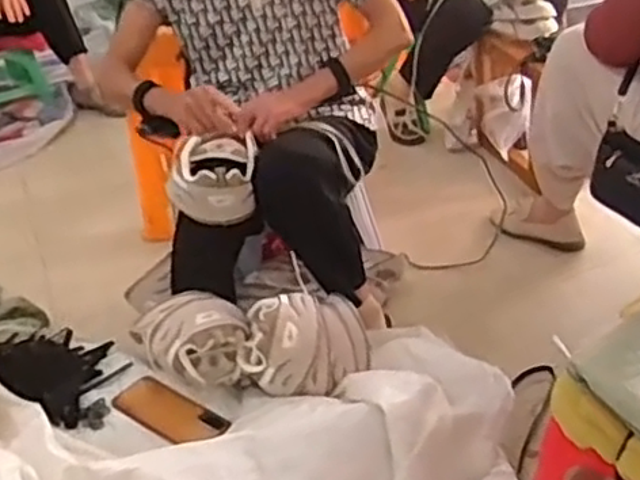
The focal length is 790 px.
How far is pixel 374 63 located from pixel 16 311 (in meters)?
0.858

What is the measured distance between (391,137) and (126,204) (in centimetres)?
76.7

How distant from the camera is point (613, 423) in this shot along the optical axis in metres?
0.886

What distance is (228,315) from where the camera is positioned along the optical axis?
1.223 m

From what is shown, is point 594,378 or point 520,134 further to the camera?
point 520,134

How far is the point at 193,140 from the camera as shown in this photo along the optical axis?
1.277 m

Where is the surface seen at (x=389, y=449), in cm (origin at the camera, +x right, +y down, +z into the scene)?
(9.9, 29.1, 108.9)

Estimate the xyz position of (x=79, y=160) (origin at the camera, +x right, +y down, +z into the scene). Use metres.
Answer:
(-0.706, -0.236, 2.533)

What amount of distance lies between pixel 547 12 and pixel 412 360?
1152 millimetres

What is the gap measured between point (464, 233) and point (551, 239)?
31.7cm

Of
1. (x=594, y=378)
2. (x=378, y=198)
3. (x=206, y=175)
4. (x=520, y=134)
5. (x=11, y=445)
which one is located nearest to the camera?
(x=594, y=378)

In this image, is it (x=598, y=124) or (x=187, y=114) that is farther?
(x=598, y=124)

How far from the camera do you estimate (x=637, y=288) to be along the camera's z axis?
69.85 inches

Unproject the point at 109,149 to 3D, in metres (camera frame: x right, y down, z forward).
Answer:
(-0.628, -0.274, 2.566)

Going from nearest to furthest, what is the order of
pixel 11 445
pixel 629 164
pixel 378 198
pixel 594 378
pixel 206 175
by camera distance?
pixel 594 378 < pixel 11 445 < pixel 206 175 < pixel 629 164 < pixel 378 198

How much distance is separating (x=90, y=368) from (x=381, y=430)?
491mm

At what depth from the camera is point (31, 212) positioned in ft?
7.809

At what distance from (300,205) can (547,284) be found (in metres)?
0.729

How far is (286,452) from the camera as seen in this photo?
42.46 inches

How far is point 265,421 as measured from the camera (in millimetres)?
1099

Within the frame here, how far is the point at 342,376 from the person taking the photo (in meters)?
1.222

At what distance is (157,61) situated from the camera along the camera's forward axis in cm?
219.1
